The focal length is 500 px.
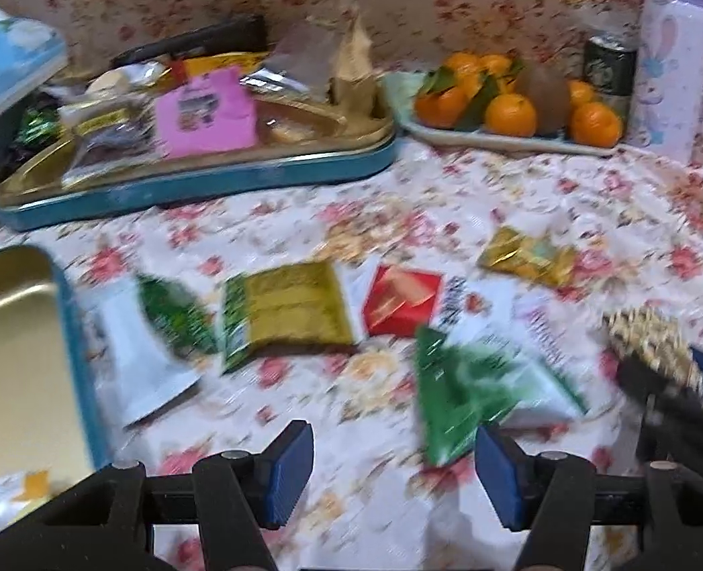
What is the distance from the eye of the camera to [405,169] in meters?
0.339

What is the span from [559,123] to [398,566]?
1.131 feet

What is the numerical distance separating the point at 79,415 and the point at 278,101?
24.3 cm

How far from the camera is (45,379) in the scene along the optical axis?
0.221 meters

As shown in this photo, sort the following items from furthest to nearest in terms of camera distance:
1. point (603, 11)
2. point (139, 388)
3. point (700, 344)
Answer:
point (603, 11), point (700, 344), point (139, 388)

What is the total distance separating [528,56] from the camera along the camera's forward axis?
1.428 ft

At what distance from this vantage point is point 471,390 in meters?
0.196

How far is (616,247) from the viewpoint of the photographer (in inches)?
11.26

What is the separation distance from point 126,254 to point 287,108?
5.74 inches

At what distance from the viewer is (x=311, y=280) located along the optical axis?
0.243 metres

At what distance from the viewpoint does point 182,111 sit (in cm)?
31.3

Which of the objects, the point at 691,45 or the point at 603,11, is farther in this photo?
the point at 603,11

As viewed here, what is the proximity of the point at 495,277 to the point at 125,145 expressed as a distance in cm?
24.4

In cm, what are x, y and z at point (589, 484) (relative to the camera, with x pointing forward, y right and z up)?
(8.0, 4.4, -3.7)

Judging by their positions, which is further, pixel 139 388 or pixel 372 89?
pixel 372 89

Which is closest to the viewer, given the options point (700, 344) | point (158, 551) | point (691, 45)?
point (158, 551)

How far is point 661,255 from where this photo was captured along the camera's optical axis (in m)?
0.287

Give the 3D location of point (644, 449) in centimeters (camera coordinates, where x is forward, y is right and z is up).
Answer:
(15.4, 10.7, -6.0)

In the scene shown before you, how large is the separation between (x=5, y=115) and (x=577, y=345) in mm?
426

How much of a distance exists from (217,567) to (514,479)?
0.064m

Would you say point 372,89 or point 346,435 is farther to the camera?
point 372,89

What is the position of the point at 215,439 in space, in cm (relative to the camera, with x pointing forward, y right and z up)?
(20.5, -6.0, -6.6)

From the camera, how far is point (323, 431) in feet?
0.687
